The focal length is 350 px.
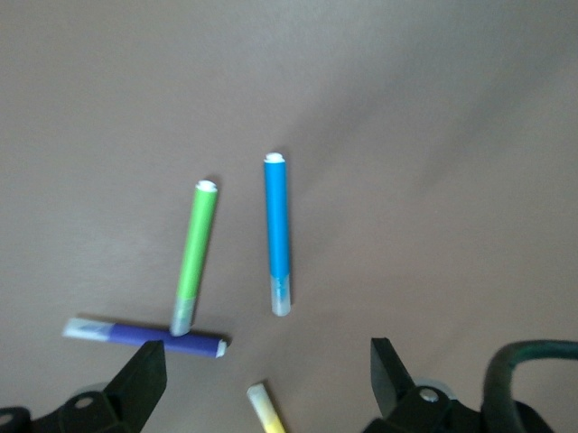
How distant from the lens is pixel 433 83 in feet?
0.86

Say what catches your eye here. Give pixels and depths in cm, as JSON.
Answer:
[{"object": "blue marker", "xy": [278, 233], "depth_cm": 27.1}]

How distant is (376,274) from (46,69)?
296mm

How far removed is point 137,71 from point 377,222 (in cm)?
21.4

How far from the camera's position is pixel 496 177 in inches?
11.10

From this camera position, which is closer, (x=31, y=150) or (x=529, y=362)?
(x=31, y=150)

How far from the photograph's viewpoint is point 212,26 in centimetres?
24.4

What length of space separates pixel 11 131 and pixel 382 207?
0.29 m

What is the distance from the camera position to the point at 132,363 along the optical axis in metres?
0.13

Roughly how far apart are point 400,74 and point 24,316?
0.36 meters

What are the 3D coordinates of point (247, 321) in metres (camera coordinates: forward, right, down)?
(0.304, -0.038, 0.090)

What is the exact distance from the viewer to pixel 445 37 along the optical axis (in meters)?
0.25

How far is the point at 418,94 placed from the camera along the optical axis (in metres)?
0.26

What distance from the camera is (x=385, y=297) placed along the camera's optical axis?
0.30 m

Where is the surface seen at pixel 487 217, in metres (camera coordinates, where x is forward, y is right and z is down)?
(0.291, 0.164, 0.000)

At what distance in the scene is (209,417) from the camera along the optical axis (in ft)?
1.06

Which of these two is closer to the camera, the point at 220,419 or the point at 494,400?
the point at 494,400

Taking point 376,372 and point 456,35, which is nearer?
point 376,372
